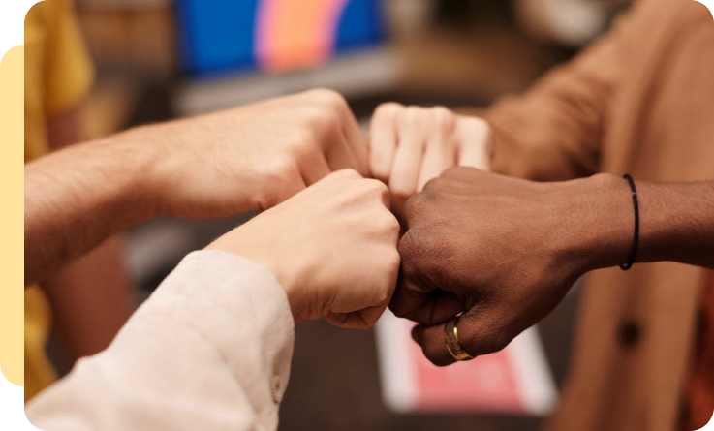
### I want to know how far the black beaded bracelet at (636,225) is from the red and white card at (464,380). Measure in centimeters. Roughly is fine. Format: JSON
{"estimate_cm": 43}

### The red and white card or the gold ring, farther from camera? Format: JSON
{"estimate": "red and white card"}

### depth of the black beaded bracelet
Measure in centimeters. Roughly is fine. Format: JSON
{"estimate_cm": 54}

